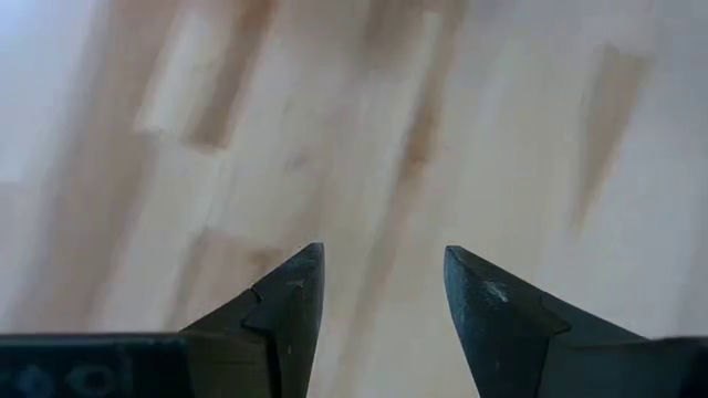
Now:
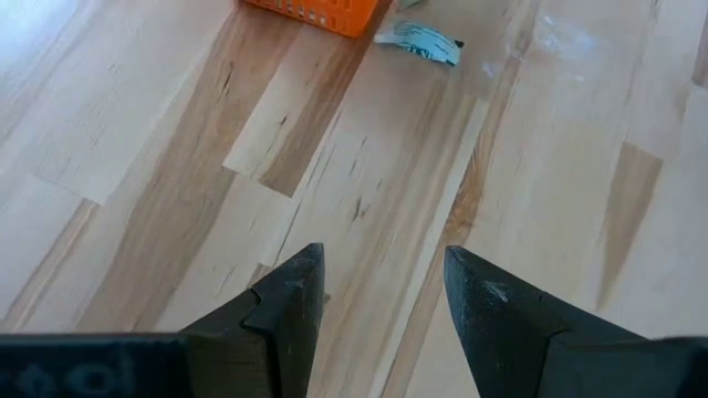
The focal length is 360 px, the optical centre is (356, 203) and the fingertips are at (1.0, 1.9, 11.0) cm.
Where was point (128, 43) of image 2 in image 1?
out of view
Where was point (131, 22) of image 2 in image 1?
out of view
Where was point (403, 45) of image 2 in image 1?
out of view
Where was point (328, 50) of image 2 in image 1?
out of view
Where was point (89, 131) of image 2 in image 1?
out of view
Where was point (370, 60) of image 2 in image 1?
out of view
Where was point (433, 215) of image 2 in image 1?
[383, 153]
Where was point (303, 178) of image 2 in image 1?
[234, 128]
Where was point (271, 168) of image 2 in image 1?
[195, 121]
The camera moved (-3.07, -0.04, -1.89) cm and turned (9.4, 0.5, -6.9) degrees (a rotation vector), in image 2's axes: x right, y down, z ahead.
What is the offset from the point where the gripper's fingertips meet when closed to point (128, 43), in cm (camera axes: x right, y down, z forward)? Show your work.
In image 1: out of view, so can't triangulate
Depth by eye: about 20.9 cm
Right of the camera: about -13.4 cm
Down from the camera: about -9.4 cm
Offset = (right, down, depth) - fingertips = (-13.4, -9.4, 20.9) - (1.0, 1.9, 11.0) = (-14.4, -11.3, 9.9) cm
Between the fingers? no
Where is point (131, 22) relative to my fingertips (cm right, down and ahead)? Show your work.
In image 1: out of view, so can't triangulate
Depth by eye: about 21.2 cm
Right of the camera: about -13.5 cm
Down from the camera: about -10.8 cm
Offset = (right, down, depth) - fingertips = (-13.5, -10.8, 21.2) - (1.0, 1.9, 11.0) = (-14.5, -12.7, 10.2) cm
Between the fingers? no
